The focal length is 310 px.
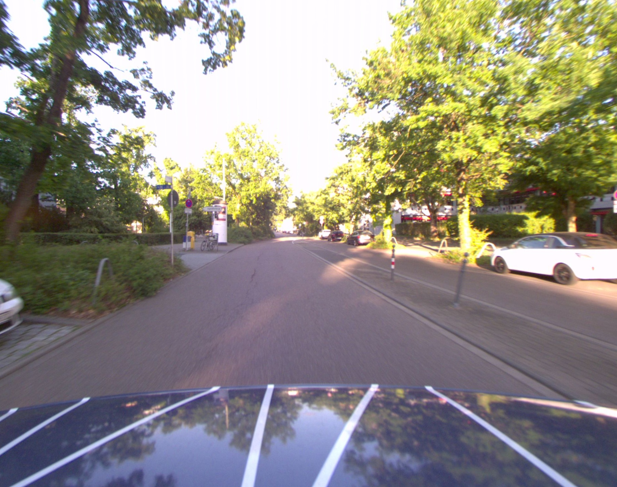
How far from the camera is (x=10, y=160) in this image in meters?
19.2

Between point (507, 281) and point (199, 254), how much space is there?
1597 cm

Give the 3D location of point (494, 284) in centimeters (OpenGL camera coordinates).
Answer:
(544, -120, -1010)

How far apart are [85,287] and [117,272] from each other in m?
0.72

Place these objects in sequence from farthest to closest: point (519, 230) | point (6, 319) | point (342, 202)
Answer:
point (342, 202), point (519, 230), point (6, 319)

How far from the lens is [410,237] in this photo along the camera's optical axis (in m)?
42.3

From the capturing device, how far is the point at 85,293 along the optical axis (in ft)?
17.5

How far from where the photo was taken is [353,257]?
18326 mm

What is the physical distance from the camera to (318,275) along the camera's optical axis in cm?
1133

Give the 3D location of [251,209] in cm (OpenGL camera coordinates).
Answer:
(-958, 544, -4849)

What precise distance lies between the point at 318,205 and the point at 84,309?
4826 centimetres

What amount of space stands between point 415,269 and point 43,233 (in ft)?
77.6

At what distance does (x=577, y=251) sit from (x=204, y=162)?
3500 centimetres

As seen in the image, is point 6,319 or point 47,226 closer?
point 6,319

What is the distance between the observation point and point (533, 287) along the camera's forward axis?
9898 millimetres

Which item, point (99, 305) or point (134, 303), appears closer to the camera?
point (99, 305)

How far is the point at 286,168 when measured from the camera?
4377 centimetres

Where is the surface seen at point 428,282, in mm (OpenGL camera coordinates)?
(3571, -1186, -10108)

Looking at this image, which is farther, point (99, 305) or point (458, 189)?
point (458, 189)

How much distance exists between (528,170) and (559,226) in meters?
12.9

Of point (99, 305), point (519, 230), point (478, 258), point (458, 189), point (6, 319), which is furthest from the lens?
point (519, 230)

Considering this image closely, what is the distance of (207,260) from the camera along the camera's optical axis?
16.0 meters

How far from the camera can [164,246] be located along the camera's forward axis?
24006 millimetres
